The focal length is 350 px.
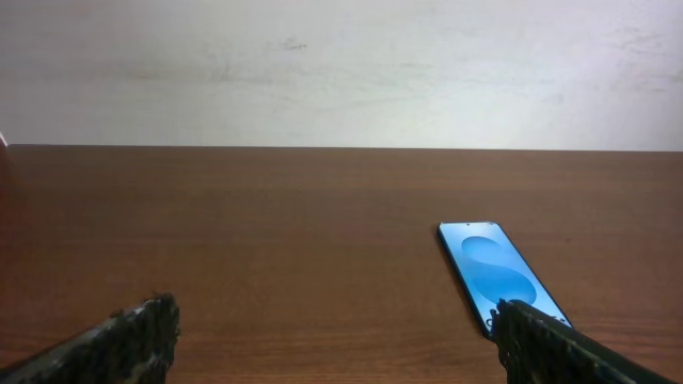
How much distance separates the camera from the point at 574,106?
23.77 inches

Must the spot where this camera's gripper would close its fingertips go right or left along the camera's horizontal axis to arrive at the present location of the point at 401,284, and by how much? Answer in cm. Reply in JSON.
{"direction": "right", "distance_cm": 6.0}

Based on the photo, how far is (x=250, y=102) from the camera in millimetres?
589

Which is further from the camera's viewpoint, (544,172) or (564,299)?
(544,172)

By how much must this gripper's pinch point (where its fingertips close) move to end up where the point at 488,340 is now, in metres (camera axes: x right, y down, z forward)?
(0.124, 0.091, 0.195)

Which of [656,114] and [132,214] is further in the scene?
[656,114]

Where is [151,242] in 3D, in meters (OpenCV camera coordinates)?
(-0.217, 0.056, 0.390)

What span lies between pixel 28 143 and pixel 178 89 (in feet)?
1.007

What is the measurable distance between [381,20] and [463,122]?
0.225m

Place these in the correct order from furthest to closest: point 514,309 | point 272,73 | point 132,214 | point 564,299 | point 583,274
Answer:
point 272,73, point 132,214, point 583,274, point 564,299, point 514,309

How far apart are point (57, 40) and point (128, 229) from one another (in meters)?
0.357

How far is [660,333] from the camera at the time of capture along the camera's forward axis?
0.984ft

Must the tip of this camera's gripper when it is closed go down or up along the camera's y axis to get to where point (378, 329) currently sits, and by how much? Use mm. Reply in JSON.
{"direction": "down", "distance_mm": 83}

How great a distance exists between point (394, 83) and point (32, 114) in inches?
24.42

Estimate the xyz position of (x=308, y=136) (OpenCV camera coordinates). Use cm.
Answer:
(-6.0, -10.2, 62.2)

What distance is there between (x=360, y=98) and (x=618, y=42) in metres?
0.424

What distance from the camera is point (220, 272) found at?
352 millimetres

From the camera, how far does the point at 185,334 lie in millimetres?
289

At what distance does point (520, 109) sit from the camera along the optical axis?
60.5 cm

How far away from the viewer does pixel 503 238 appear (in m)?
0.399

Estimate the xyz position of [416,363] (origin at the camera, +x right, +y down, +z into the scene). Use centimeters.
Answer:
(5.8, 13.4, 27.1)

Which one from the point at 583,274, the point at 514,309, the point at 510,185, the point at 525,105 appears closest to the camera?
the point at 514,309

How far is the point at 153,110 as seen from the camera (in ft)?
1.937

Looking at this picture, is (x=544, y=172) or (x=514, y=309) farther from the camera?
(x=544, y=172)

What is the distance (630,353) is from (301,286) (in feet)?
0.935

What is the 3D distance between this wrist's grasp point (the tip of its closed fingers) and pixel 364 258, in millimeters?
285

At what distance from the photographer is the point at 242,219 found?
17.05 inches
